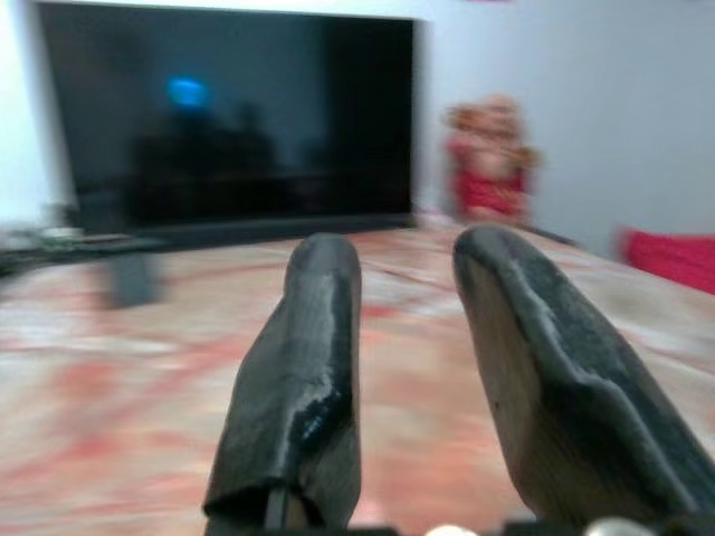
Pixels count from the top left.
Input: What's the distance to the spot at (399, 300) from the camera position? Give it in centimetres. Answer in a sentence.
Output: Its depth is about 57.7 centimeters.
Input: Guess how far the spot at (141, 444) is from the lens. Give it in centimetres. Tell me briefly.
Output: Roughly 32.1 centimeters from the viewpoint.
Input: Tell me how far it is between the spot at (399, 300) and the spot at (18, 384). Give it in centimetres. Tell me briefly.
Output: About 40.4 centimeters, straight-line.
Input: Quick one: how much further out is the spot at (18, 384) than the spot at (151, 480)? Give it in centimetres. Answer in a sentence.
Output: The gap is 11.6 centimeters.
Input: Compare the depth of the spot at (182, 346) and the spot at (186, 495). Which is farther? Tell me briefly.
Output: The spot at (182, 346), I'd say.
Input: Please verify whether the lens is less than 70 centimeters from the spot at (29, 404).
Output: yes
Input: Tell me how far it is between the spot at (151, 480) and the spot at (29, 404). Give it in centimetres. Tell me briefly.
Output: Estimated: 16.6 centimeters.
